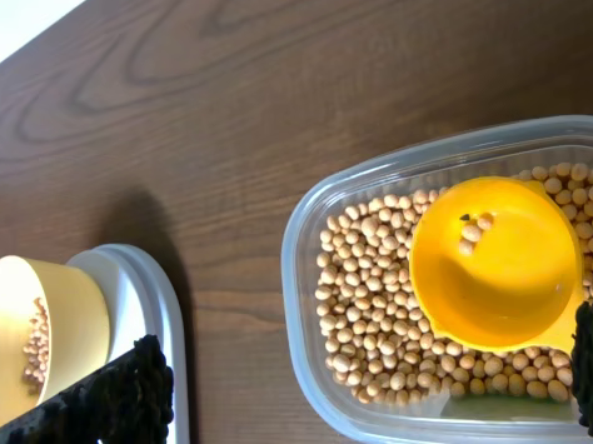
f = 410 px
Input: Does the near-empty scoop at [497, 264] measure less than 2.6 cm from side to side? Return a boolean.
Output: false
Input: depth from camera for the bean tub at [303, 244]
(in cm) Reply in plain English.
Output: The bean tub at [303, 244] lies at roughly 19.1 cm from the camera.
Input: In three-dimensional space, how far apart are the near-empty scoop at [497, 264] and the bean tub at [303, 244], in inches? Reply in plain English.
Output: The direct distance between the near-empty scoop at [497, 264] and the bean tub at [303, 244] works out to 3.4 in.
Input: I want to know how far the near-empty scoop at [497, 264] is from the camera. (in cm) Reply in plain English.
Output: Measured from the camera, the near-empty scoop at [497, 264] is 17.5 cm away.
